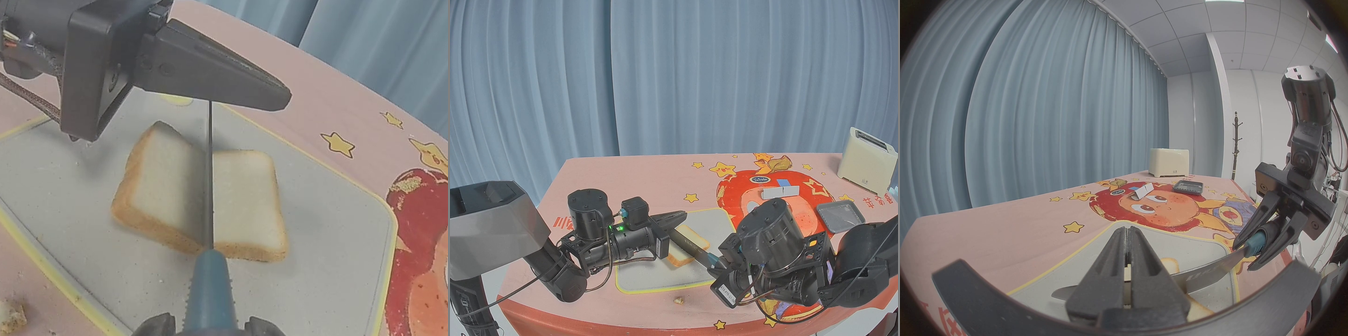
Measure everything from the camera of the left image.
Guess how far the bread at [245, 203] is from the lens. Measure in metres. 0.16 m
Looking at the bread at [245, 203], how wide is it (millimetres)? 38 mm
